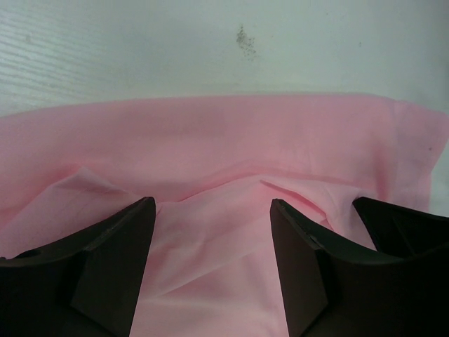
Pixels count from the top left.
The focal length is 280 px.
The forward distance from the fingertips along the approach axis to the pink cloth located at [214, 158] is 4.5 centimetres.
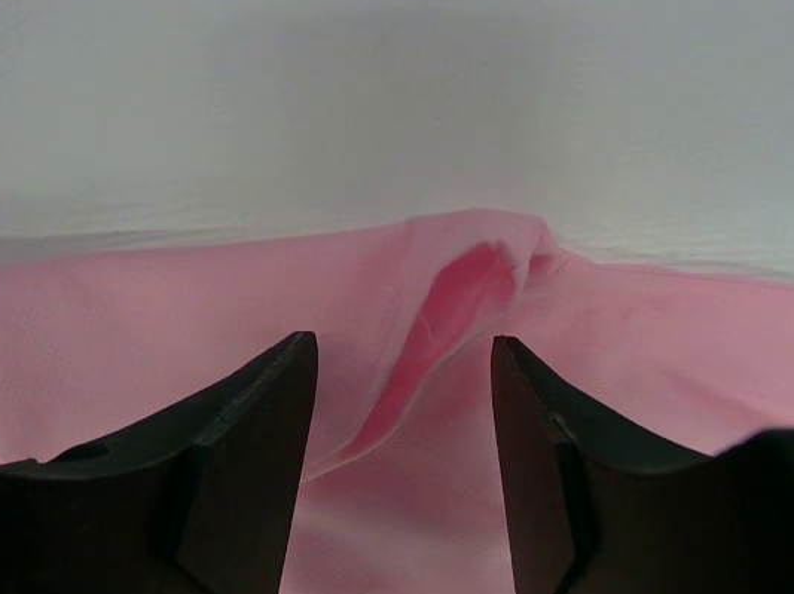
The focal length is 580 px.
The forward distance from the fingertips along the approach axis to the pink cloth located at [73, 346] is 0.7 centimetres.
